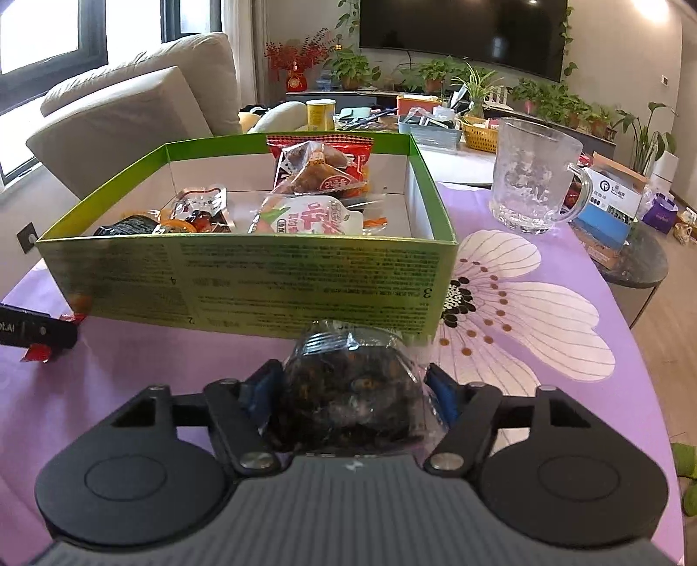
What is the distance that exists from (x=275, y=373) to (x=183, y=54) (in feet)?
2.130

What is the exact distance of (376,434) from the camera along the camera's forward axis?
10.4cm

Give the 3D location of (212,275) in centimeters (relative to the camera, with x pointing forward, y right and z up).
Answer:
(14.7, -6.8, 0.7)

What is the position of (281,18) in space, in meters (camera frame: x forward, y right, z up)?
(1.739, -0.533, 2.037)

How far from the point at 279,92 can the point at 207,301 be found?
2.493 m

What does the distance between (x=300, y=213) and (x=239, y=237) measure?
5.5 centimetres

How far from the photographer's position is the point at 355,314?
158mm

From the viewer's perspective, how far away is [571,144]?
22.6 cm

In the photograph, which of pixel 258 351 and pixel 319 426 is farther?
pixel 258 351

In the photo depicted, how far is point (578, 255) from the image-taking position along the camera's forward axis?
25.1 cm

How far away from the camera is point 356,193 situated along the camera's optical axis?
0.208 meters

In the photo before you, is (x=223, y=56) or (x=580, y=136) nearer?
(x=223, y=56)

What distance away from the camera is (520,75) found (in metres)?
1.797

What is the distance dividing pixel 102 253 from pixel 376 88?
2.379m

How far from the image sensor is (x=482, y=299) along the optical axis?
0.203m

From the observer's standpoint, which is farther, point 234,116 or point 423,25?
point 423,25

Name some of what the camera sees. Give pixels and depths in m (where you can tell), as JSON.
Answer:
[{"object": "box wall", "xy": [262, 279], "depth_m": 0.147}, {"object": "glass mug", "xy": [533, 179]}]

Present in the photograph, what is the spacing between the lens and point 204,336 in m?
0.174
